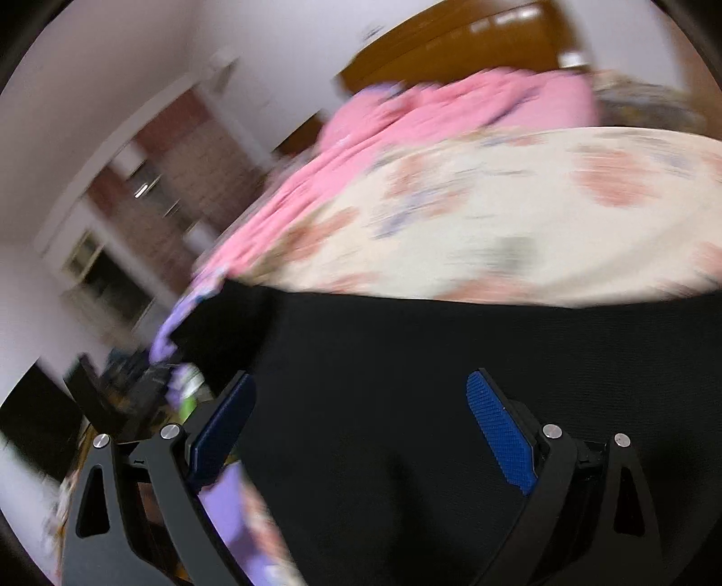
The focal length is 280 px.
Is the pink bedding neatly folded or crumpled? The pink bedding is crumpled.
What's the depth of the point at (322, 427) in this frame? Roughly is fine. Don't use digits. twenty centimetres
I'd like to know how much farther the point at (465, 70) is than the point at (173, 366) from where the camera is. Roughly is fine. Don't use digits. eighty-two centimetres
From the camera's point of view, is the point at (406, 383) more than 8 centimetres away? yes
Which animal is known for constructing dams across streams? The beaver.
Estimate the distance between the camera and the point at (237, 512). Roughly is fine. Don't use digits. thirty centimetres
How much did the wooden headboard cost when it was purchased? The photo does not reveal the price of the headboard, so I cannot tell.
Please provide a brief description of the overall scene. The photo shows a tilted view of a bedroom, with a bed covered in a pale floral sheet and a wooden headboard behind it. Pink bedding lies towards the head of the bed, and a large piece of black fabric is in the foreground. Two dark gripper fingers with blue pads extend into view from the bottom.
